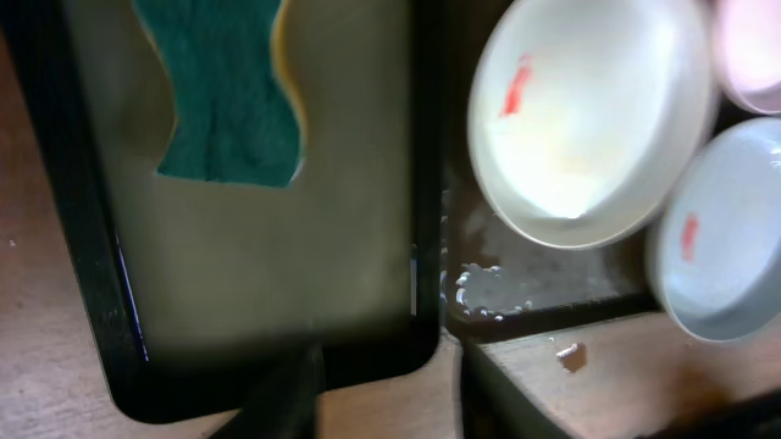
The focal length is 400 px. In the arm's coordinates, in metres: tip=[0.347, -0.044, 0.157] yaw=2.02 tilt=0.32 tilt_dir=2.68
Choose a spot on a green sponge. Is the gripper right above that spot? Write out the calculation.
Green sponge: pixel (215, 37)
Spot straight below the gripper: (323, 208)
Offset right in the image: about -0.050 m
Offset up in the image: about 0.092 m
Image right, in the arm's axes = (cos(yaw), sin(yaw)) = (cos(2.02), sin(2.02)) = (-0.434, 0.901)
Image up, in the arm's axes = (-sin(yaw), cos(yaw)) = (-0.901, -0.434)
Move = offset right * image right + offset up * image up = -0.050 * (-0.434, 0.901) + 0.092 * (-0.901, -0.434) = (-0.061, -0.085) m
Target = tip + move = (0.347, -0.044) + (-0.061, -0.085) = (0.286, -0.129) m
Distance to move = sqrt((-0.061)^2 + (-0.085)^2) = 0.105 m
Lined up (within 0.02 m)? 0.105 >= 0.02, so no
